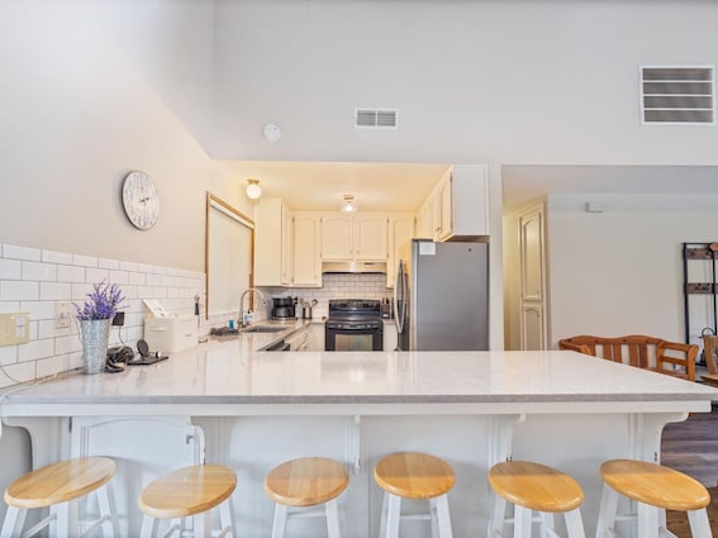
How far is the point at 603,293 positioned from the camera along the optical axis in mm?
4211

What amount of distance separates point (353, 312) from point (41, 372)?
3130 mm

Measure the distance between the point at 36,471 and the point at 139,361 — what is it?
56 centimetres

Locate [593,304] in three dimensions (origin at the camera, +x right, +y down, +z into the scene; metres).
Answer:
(2.74, 0.41, 4.21)

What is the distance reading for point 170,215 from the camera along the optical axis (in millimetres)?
2313

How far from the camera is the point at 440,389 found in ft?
4.03

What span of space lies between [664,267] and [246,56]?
4.94 metres

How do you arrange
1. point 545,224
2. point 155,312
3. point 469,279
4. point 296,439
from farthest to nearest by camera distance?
point 545,224 → point 469,279 → point 155,312 → point 296,439

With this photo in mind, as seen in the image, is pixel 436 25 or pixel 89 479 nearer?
pixel 89 479

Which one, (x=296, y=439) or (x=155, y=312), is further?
(x=155, y=312)

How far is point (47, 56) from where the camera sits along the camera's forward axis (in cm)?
140

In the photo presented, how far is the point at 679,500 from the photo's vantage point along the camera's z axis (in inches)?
42.0

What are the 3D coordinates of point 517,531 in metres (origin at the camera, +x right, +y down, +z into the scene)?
(0.53, 0.87, 1.21)

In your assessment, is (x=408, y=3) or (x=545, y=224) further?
(x=545, y=224)

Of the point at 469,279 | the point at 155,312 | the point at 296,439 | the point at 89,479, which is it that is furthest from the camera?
the point at 469,279

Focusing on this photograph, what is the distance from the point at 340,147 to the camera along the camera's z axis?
121 inches

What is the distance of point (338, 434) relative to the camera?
1484 mm

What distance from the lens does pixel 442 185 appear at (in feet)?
10.5

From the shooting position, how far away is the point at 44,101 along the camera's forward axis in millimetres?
1395

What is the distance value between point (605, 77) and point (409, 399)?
11.0 feet

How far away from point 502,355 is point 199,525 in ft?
4.97

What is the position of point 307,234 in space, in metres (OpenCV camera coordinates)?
(-0.63, -0.42, 4.57)

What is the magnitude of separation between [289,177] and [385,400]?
262cm
